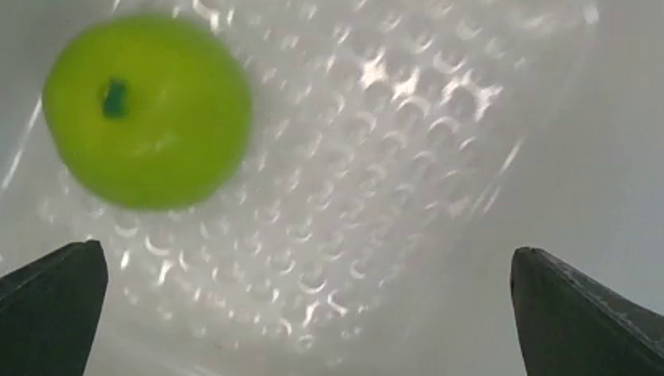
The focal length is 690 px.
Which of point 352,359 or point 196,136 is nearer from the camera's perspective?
point 196,136

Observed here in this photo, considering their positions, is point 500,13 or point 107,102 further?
point 500,13

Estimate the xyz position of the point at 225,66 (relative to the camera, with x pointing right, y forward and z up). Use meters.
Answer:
(-0.042, 0.267, 0.048)

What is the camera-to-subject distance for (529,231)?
1.155ft

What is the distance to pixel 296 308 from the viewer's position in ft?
1.137

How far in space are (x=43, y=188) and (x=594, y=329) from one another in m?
0.279

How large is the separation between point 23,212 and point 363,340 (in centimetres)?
17.7

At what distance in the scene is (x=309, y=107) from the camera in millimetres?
325

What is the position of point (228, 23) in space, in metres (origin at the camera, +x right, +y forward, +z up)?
(-0.048, 0.312, 0.076)

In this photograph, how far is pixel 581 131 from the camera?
0.343 m

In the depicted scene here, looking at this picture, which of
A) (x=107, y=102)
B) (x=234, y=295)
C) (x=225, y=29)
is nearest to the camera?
(x=107, y=102)

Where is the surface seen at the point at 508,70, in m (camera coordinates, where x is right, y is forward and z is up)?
(0.087, 0.332, 0.058)

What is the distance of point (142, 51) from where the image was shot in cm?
24.8

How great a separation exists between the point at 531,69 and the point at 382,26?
7.7 centimetres

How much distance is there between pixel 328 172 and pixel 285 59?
58 mm

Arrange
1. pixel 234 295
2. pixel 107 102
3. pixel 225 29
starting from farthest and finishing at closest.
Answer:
pixel 234 295 > pixel 225 29 > pixel 107 102

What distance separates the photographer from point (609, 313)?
10.1 centimetres

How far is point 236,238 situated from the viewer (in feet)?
1.100

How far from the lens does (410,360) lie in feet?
1.181

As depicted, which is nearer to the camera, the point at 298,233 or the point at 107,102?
the point at 107,102

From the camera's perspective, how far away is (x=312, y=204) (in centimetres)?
33.6

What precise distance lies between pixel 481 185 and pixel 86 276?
24.1cm

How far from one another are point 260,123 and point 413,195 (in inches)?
3.28
